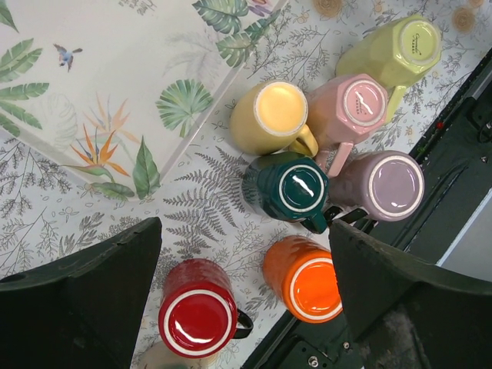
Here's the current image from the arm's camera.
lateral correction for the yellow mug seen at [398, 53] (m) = 0.160 right
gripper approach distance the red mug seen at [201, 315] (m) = 0.016
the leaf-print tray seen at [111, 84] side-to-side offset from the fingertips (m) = 0.163 left
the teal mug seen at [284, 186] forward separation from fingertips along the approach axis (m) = 0.108
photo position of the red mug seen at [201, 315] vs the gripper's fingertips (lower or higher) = lower
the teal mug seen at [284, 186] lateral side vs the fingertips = right
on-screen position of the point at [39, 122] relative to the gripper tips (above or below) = above
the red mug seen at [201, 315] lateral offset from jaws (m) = 0.046 left
